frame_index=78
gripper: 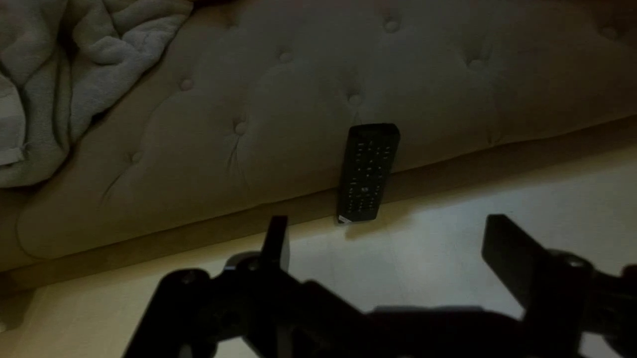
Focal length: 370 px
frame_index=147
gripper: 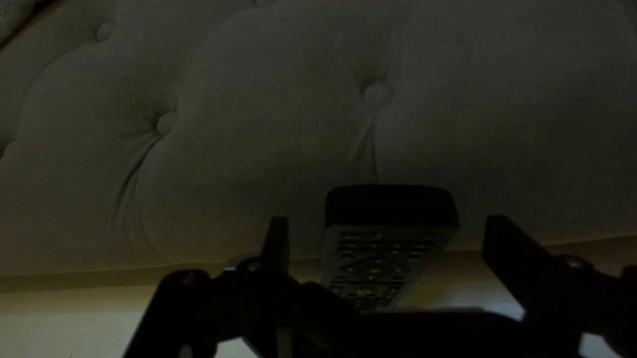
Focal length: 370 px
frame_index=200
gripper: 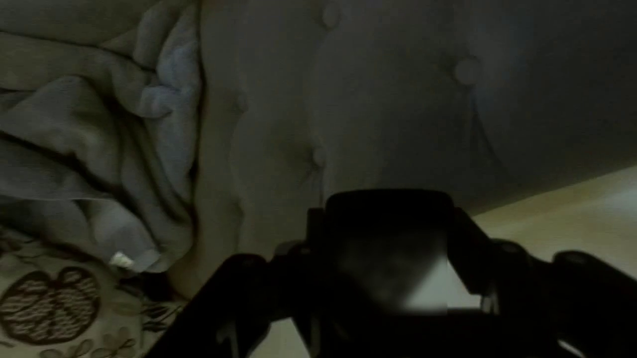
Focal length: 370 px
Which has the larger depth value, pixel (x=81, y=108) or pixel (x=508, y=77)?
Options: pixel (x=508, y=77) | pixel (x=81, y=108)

pixel (x=81, y=108)

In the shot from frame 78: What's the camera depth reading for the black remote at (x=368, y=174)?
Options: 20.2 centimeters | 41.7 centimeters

41.7 centimeters

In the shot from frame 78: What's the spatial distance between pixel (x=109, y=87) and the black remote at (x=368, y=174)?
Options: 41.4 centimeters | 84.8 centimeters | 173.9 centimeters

41.4 centimeters

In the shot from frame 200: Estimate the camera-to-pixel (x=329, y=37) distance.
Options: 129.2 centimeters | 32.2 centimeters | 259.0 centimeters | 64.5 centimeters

32.2 centimeters

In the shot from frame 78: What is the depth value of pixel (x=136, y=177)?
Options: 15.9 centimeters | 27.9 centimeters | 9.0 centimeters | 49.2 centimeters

49.2 centimeters

